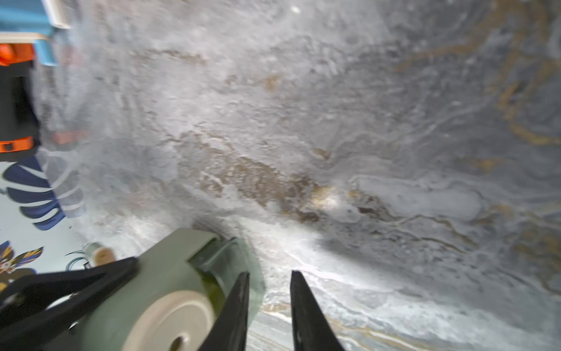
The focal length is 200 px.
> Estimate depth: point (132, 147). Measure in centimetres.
About 18.9 cm.
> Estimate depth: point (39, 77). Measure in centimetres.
About 27.6 cm.
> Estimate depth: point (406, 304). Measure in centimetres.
About 9.1 cm.
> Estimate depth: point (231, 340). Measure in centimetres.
About 5.9 cm.
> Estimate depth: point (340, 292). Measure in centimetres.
About 10.9 cm.
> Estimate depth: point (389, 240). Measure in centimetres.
About 8.6 cm.
